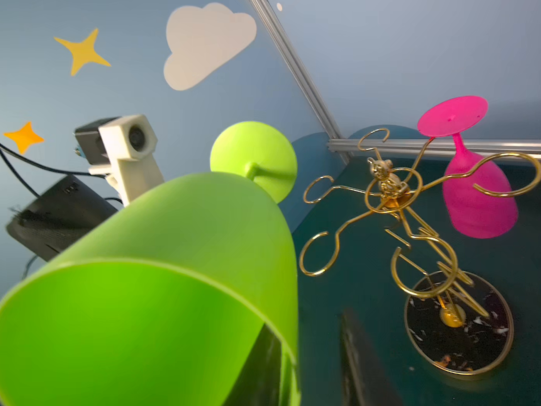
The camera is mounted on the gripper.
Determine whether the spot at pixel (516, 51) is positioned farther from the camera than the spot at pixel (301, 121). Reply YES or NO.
NO.
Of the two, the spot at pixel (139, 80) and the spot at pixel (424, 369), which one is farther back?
The spot at pixel (139, 80).
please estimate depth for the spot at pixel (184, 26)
0.685 m.
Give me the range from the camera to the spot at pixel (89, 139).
0.224 m.
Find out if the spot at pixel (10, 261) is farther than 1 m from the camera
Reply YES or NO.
NO.
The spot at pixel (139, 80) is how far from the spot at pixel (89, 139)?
0.541 m.
